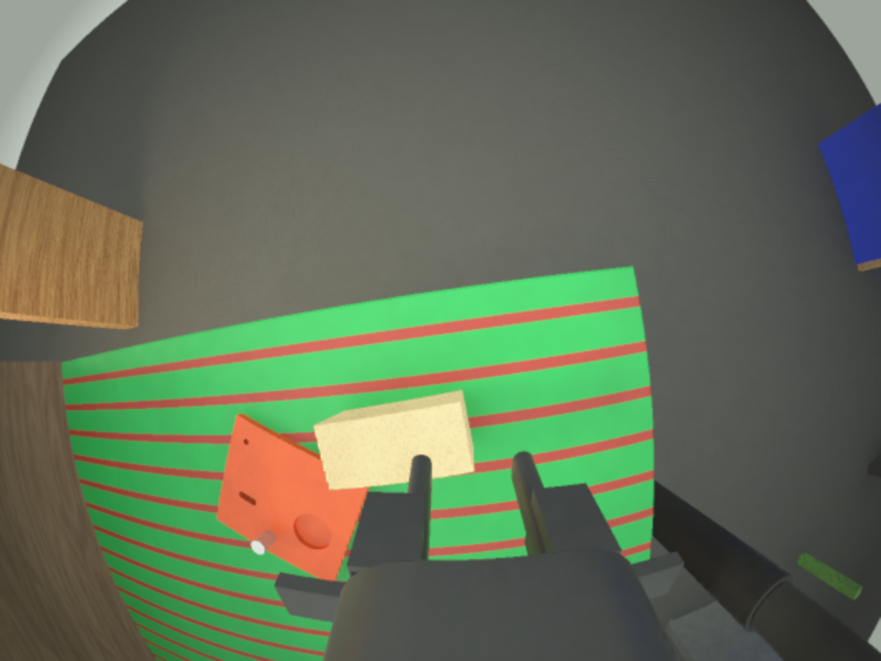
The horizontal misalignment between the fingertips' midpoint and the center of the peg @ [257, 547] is 21.7 cm.
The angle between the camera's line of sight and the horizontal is 85°.
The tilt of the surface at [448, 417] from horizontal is 0°.
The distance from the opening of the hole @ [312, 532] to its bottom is 0.6 cm.
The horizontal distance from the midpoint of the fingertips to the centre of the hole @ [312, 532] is 17.2 cm.
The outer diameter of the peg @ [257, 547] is 1.4 cm.
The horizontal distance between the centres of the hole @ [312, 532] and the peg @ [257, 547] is 4.7 cm.
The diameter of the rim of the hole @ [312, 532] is 3.6 cm.
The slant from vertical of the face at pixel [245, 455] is 90°.
